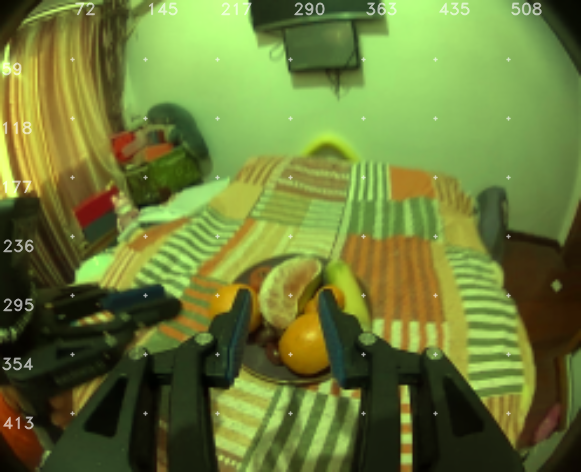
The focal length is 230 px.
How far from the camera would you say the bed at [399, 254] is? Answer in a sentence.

The picture puts the bed at [399, 254] at a depth of 350 millimeters.

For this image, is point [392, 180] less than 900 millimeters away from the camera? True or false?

true

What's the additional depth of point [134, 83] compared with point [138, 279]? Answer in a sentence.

Point [134, 83] is farther from the camera than point [138, 279] by 997 millimeters.

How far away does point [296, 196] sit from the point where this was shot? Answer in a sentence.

The camera sees point [296, 196] at a depth of 536 millimeters.

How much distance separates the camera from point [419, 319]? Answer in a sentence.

The camera is separated from point [419, 319] by 246 millimeters.

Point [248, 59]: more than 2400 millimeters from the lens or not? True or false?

false

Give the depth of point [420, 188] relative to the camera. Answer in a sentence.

The depth of point [420, 188] is 463 millimeters.

